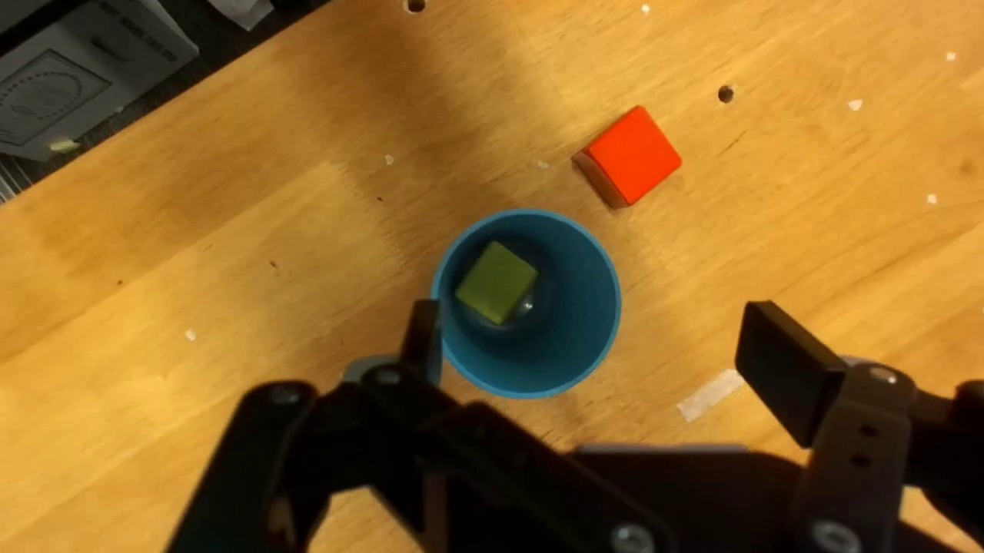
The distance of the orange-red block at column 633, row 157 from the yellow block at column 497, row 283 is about 10 cm.
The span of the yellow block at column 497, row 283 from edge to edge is 3 cm.
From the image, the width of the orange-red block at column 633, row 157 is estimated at 5 cm.
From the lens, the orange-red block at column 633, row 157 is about 30 cm away.
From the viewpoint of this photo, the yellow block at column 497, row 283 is 29 cm away.
